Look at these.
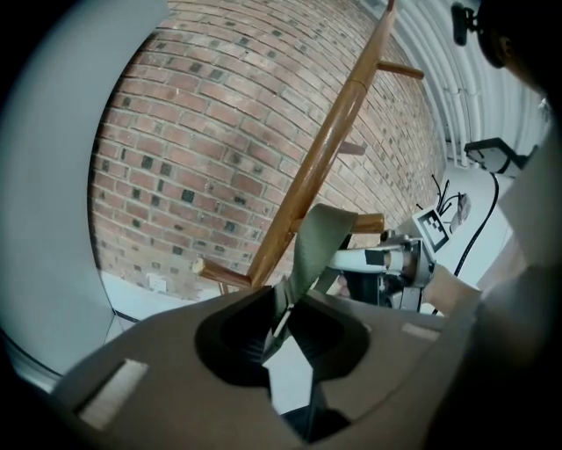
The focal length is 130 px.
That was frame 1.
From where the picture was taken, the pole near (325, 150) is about 0.130 m away.
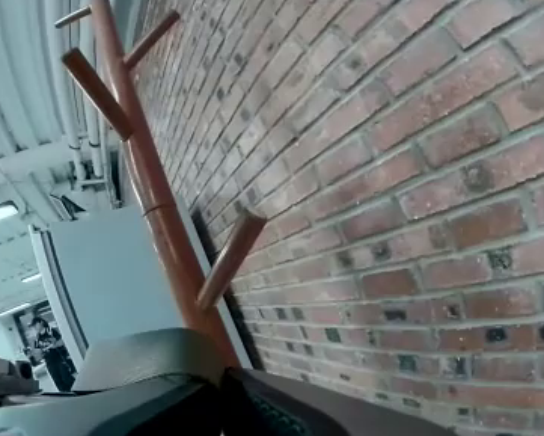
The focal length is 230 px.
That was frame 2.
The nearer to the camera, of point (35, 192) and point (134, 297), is point (134, 297).
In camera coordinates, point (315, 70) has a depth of 0.396 m.
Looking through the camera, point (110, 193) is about 2.308 m away.
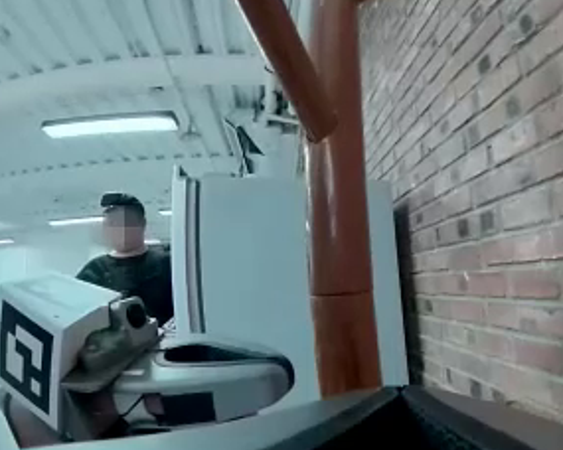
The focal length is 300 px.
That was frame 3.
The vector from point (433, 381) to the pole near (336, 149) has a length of 0.768 m.
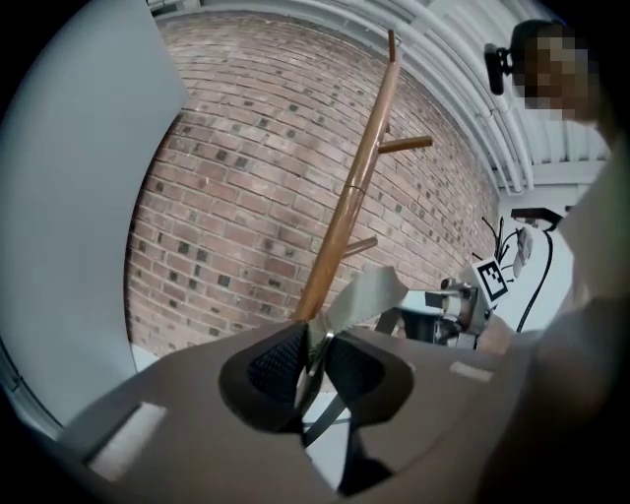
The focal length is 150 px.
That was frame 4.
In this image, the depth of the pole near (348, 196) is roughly 0.185 m.
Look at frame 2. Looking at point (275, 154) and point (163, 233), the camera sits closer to point (163, 233).
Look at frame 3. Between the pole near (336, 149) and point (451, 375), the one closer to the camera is the pole near (336, 149).
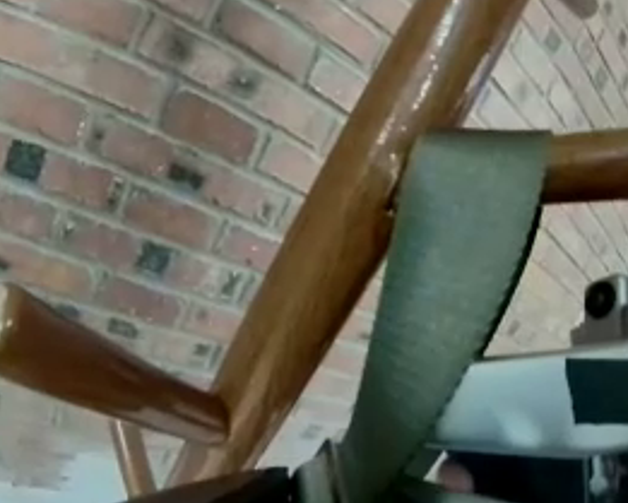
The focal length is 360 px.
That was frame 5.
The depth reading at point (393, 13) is 0.418 m.
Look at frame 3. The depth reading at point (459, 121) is 0.522 m.
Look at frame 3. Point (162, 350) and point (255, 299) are 0.491 m apart.
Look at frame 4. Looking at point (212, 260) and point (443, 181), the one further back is point (443, 181).
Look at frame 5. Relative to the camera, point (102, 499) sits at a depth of 0.527 m.
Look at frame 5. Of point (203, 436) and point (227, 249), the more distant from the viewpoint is point (227, 249).
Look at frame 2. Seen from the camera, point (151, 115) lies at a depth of 1.050 m.
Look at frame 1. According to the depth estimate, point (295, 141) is 0.426 m from the camera.
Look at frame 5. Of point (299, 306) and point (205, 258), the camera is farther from point (205, 258).
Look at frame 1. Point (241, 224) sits 0.496 m from the camera.
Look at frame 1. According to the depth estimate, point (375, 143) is 0.519 m from the camera.
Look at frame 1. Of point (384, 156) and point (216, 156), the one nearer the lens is point (216, 156).
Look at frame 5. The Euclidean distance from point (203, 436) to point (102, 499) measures 0.669 m.
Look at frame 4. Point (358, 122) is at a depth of 0.505 m.
